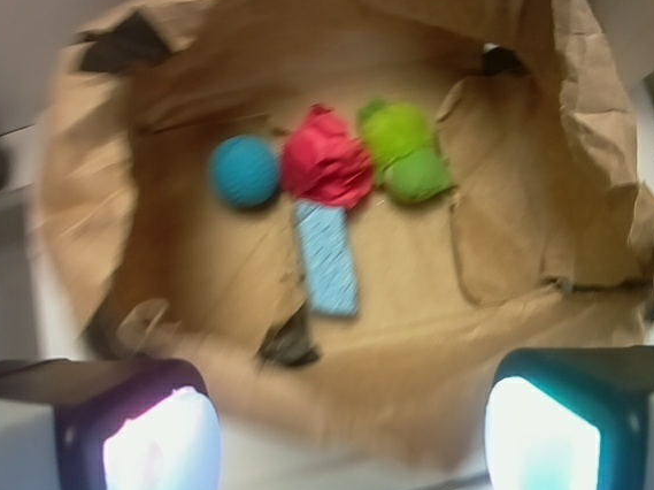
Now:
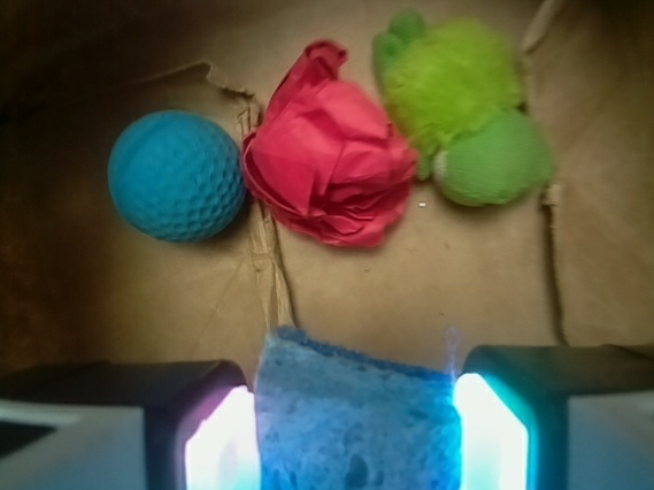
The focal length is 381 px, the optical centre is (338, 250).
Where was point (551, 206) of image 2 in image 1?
[453, 205]
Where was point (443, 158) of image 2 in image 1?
[388, 171]
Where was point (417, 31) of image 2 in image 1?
[380, 107]
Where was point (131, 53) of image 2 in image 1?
[226, 106]
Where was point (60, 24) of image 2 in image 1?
[194, 85]
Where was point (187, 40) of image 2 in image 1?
[257, 103]
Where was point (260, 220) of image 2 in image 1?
[286, 201]
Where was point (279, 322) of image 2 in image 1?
[289, 261]
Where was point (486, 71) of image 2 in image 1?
[411, 128]
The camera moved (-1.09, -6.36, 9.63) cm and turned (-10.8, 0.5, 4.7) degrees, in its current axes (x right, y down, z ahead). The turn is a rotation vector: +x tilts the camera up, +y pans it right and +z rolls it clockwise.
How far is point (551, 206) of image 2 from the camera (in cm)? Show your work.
In image 1: (453, 205)
Lens distortion: small
With the camera's turn undone = (453, 205) rotated by (10.8, -0.5, -4.7) degrees = (447, 120)
Disparity in x = 447 - 551 = -104 px
Pixels from centre = 447 - 338 = 109 px
Depth = (focal length · move right - pixels from centre · move ahead) / disparity = (381 · (-1.09) - 109 · 9.63) / (-104) = (-415.29 - 1049.67) / (-104) = -1464.96 / (-104) = 14.1 cm
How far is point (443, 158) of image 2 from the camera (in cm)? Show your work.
In image 1: (388, 171)
Lens distortion: small
With the camera's turn undone = (388, 171) rotated by (10.8, -0.5, -4.7) degrees = (377, 88)
Disparity in y = 88 - 158 = -70 px
Pixels from centre = 88 - 250 = -162 px
Depth = (focal length · move down - pixels from centre · move ahead) / disparity = (381 · (-6.36) - (-162) · 9.63) / (-70) = (-2423.16 - (-1560.06)) / (-70) = -863.1 / (-70) = 12.3 cm
